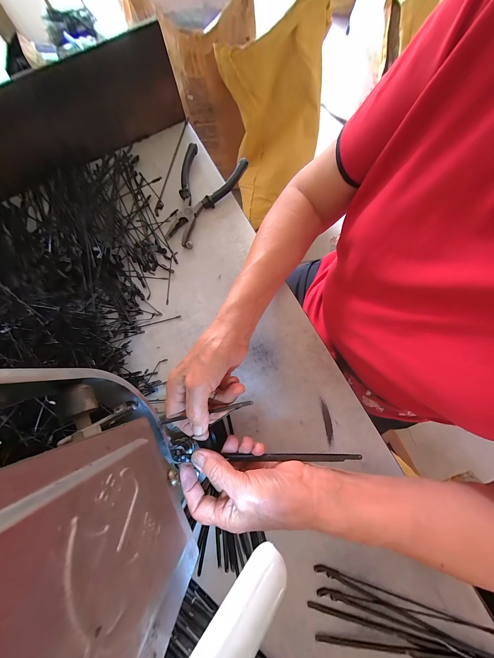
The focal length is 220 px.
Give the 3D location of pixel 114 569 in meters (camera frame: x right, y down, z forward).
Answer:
(-0.048, 0.087, 0.078)

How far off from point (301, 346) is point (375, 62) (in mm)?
1604

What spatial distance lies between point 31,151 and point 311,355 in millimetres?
539

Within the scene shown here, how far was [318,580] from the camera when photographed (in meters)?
0.245

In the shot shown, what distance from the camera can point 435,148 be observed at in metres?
0.159

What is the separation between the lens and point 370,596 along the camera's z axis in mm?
240

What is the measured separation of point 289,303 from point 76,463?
0.926ft

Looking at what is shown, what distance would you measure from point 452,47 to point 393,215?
3.73 inches

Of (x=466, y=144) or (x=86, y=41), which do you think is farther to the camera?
(x=86, y=41)

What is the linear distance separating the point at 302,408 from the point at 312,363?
61 mm

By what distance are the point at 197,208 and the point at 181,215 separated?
0.028 metres

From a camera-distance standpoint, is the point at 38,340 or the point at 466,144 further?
the point at 38,340

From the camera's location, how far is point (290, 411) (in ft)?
0.943

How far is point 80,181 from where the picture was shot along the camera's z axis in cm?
34.7

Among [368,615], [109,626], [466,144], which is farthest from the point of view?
[368,615]

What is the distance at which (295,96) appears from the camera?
0.738 meters

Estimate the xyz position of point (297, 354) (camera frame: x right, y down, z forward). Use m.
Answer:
(0.071, 0.036, 0.302)

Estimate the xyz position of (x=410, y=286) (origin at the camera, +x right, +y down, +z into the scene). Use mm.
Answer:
(148, -39, 197)

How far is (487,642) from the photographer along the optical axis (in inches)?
8.86

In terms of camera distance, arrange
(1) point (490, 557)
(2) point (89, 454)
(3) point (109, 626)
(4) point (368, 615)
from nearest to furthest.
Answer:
(3) point (109, 626), (2) point (89, 454), (1) point (490, 557), (4) point (368, 615)

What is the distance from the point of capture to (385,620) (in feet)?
0.765

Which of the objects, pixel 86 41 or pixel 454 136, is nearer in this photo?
pixel 454 136

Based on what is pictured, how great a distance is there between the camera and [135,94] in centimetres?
34.1
